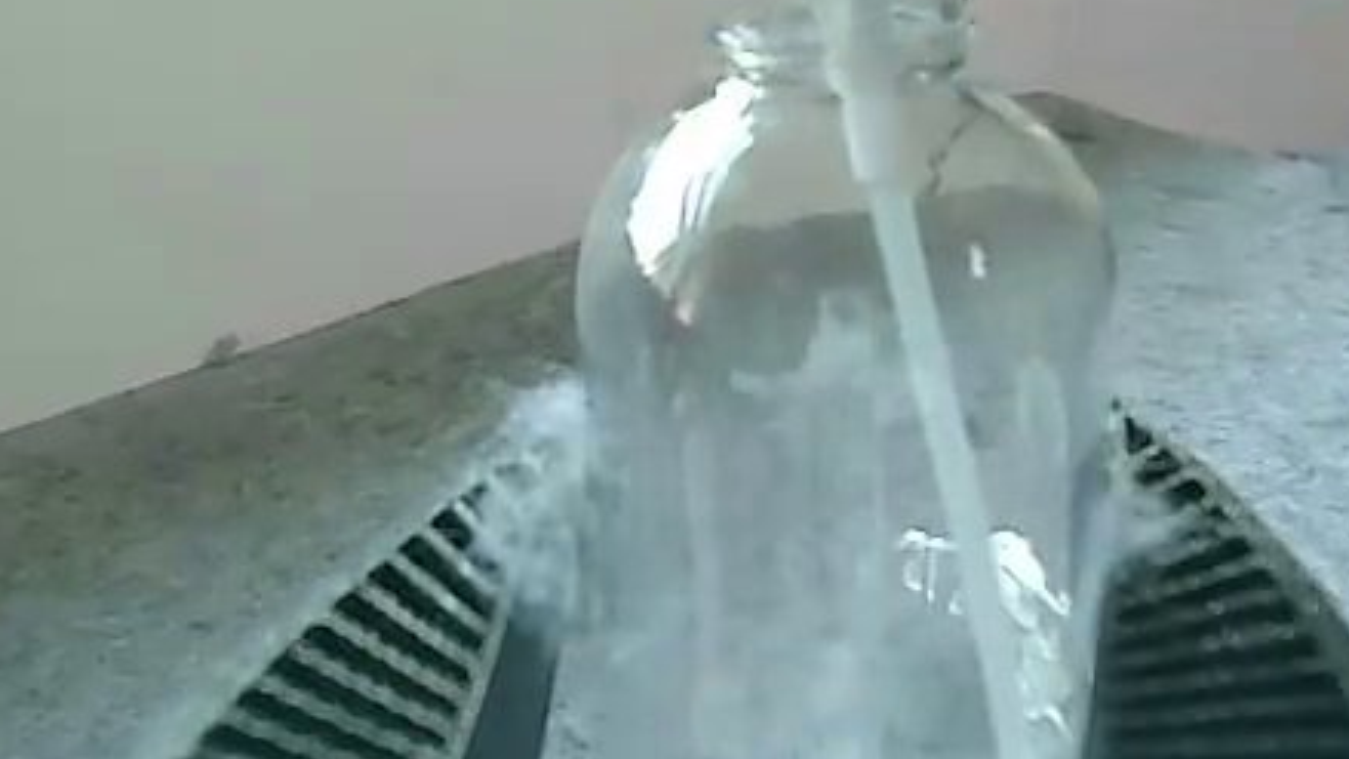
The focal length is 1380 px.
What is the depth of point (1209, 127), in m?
0.903
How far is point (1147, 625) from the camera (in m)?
0.099
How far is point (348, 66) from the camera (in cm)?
51.3
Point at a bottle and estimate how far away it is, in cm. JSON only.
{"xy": [772, 545], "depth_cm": 11.0}
